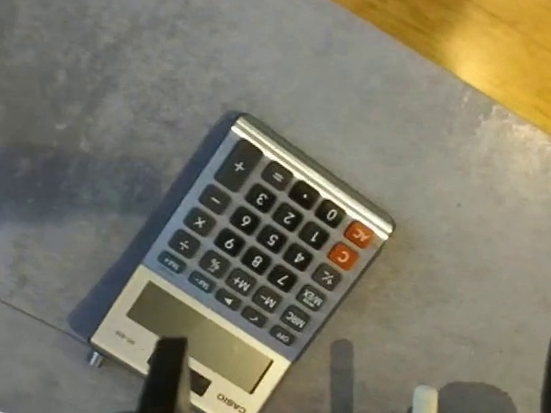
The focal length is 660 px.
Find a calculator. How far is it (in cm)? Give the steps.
Position in the image: (271, 240)
Edges: (164, 227), (318, 328)
Apparent span = sqrt((318 - 164)**2 + (328 - 227)**2) = 184 px
Real span ~ 10.0 cm
Distance = focal length * real span / apparent span = 660 * 10.0 / 184 = 35.9 cm
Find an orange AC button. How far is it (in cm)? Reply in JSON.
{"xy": [359, 235], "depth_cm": 34.7}
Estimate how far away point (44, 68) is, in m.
0.333
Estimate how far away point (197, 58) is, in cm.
33.1
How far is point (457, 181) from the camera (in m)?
0.352
